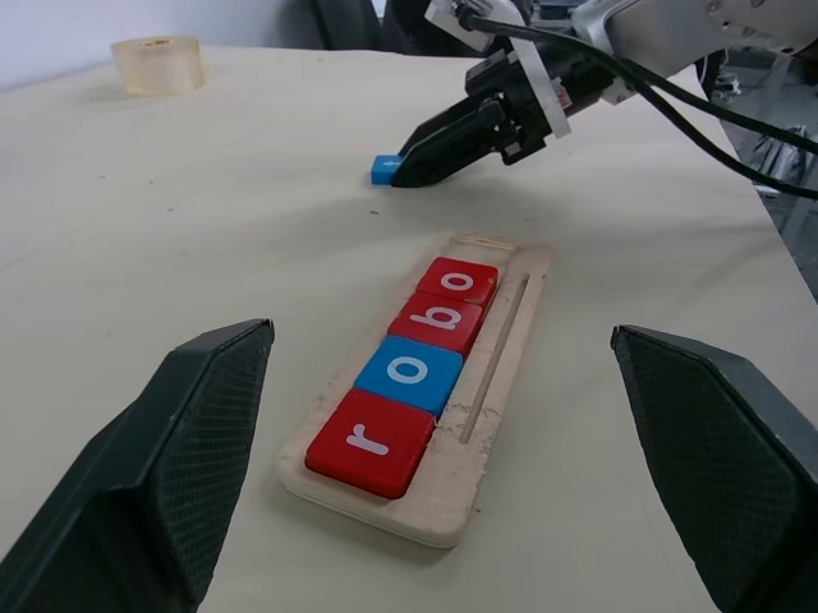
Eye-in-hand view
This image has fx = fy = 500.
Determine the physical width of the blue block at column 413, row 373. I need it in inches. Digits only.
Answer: 1.2
